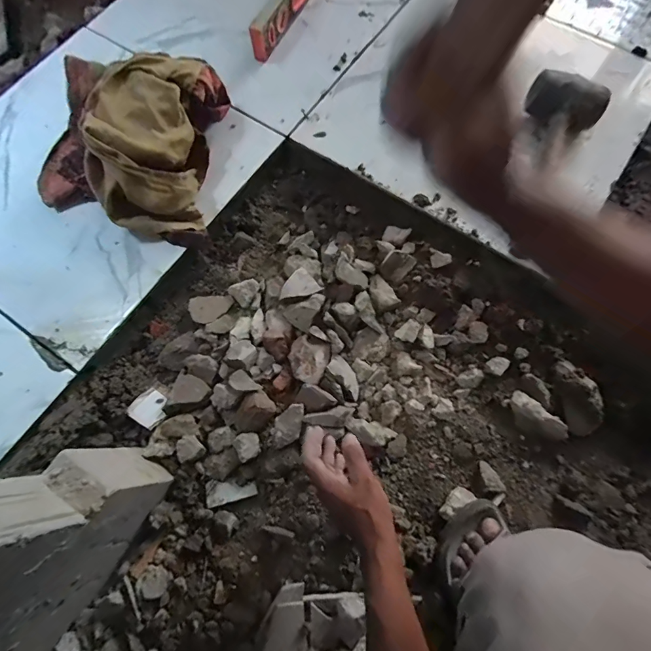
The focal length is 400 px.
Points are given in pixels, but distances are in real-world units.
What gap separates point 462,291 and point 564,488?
0.315 metres

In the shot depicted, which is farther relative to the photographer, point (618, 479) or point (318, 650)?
point (618, 479)

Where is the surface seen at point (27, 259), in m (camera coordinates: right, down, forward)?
(-0.470, -0.104, 0.627)

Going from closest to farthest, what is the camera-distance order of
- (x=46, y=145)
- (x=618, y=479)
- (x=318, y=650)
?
1. (x=318, y=650)
2. (x=618, y=479)
3. (x=46, y=145)

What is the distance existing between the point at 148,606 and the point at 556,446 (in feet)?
1.976

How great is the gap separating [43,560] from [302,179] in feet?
2.018

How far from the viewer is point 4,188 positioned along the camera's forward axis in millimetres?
673

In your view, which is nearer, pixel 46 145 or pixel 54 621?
pixel 54 621

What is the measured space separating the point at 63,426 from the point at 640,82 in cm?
111.3

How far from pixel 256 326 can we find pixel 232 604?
0.380 metres

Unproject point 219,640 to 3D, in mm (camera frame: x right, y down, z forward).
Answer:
(-136, 403, 509)

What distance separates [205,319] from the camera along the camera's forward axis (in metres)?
0.630

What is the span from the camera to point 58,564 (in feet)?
1.299

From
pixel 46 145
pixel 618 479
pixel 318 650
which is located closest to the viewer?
pixel 318 650

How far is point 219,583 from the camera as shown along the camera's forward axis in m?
0.531

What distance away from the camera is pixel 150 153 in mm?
566

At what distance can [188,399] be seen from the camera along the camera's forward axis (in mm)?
597

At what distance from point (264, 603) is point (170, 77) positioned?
74.4cm

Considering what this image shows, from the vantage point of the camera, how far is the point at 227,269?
26.26 inches

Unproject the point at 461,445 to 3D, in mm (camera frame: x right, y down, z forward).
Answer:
(196, 173, 572)

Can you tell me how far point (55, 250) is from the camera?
0.632 metres

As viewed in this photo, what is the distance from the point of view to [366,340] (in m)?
0.614

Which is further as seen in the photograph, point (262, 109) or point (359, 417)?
point (262, 109)
